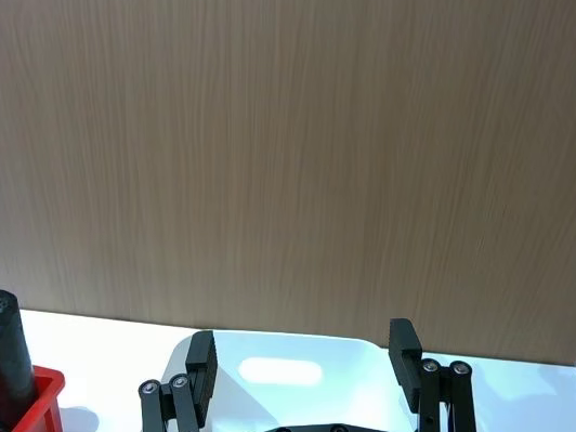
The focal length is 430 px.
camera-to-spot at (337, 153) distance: 18.1 inches
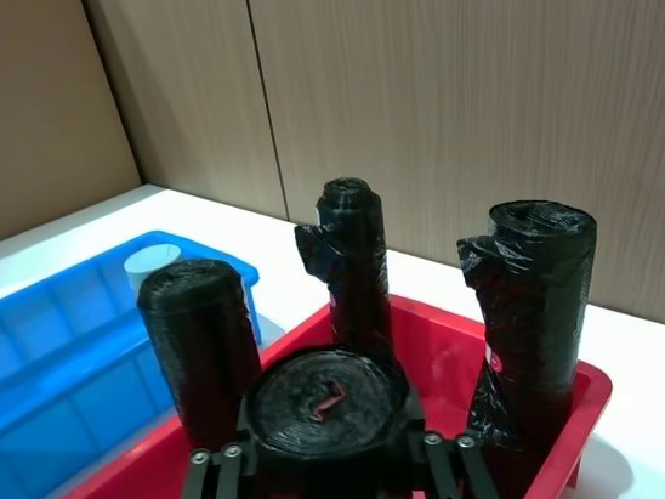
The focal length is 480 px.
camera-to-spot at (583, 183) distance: 15.1 inches
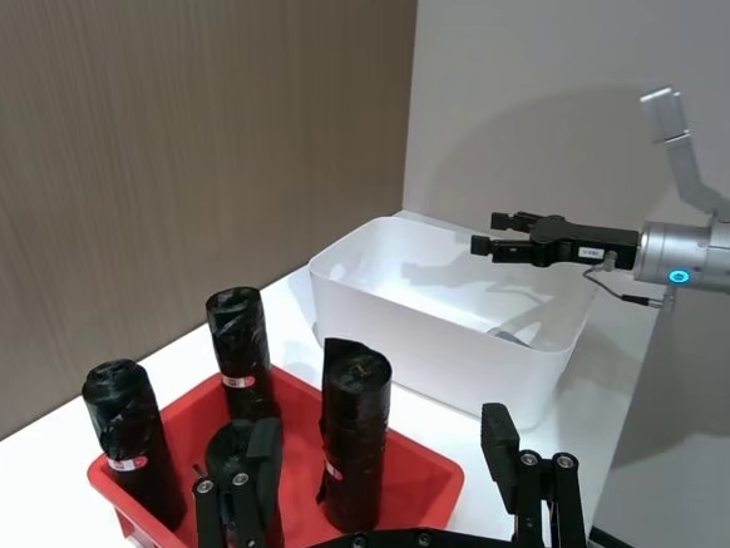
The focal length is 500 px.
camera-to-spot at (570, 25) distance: 28.0 inches
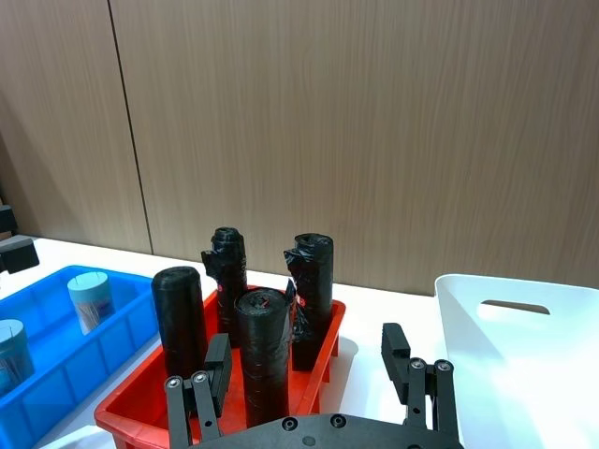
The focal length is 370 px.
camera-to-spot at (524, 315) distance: 17.0 inches
